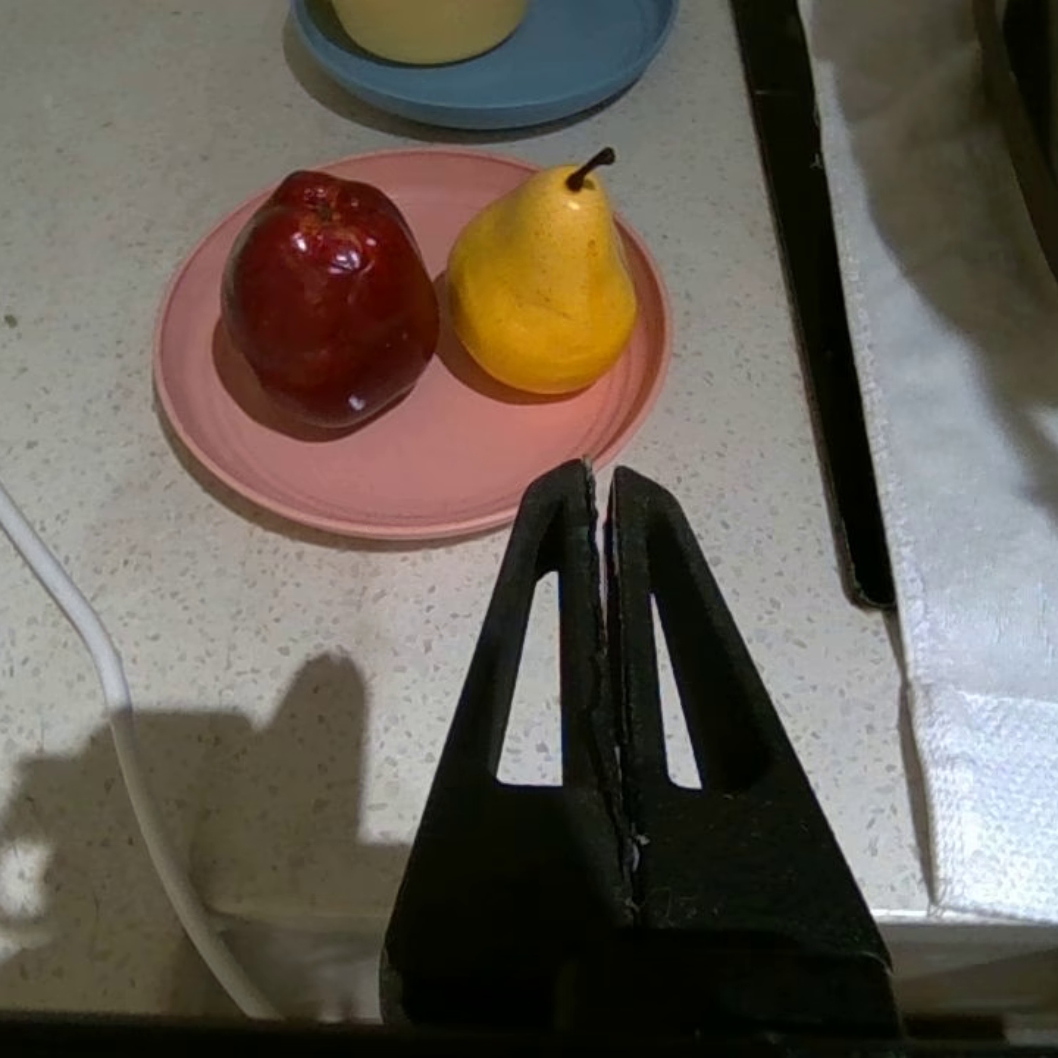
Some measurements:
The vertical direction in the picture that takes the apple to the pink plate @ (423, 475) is down.
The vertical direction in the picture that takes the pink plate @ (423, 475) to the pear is up.
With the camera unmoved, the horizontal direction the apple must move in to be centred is right.
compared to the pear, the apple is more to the left in this shot.
